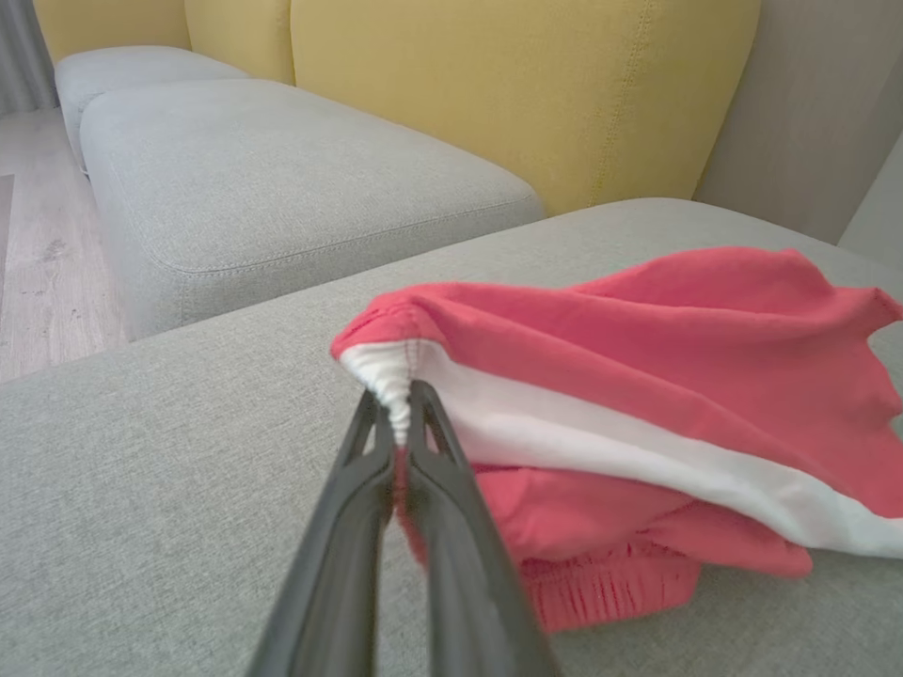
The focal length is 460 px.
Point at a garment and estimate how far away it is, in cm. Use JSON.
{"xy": [672, 401], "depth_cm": 13.6}
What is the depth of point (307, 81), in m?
1.314
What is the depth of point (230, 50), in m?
1.698
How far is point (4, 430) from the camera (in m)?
0.234
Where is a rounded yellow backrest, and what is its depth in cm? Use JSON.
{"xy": [575, 87], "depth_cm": 63.6}
